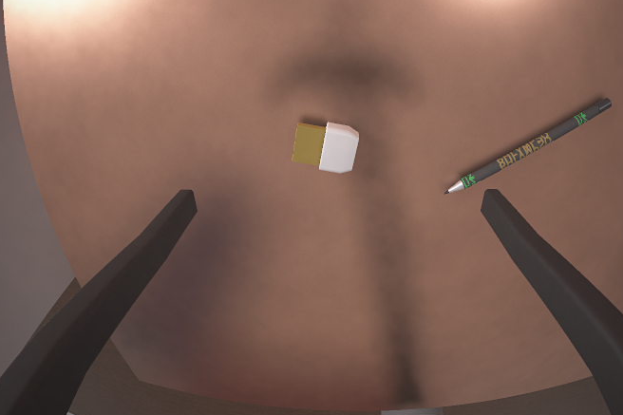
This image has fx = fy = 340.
- Is my end effector aligned on the pen inside 50 mm?
- no
- To line the hand up with the spot at (191, 367), how far left or right, and how far up or down? Reply in plain English.
- I'd say 166 mm left and 273 mm down.
- Which vertical adjustment, up or down in the camera picture, aims the jaws straight at the spot at (496, 349)? Reply in plain English.
- Head down to aim at the spot at (496, 349).
- Give the horizontal offset in the image from the fingertips to the spot at (496, 349). Reply in plain English.
- For the spot at (496, 349): 164 mm right.
- Along the approach direction, how far is the plug past the fingertips? Reply in plain English.
- Something like 68 mm.
- What would it take, sideways and vertically, for the arm to point at the spot at (447, 44)? Reply in plain English.
- That's 59 mm right and 52 mm up.
- How much reach is still needed along the approach axis to get level with the pen? Reply in plain English.
- 73 mm from the fingertips.
- Along the gripper's pointing direction, how far is the fingertip plane from the spot at (496, 349)? Reply in plain English.
- That'd be 83 mm.
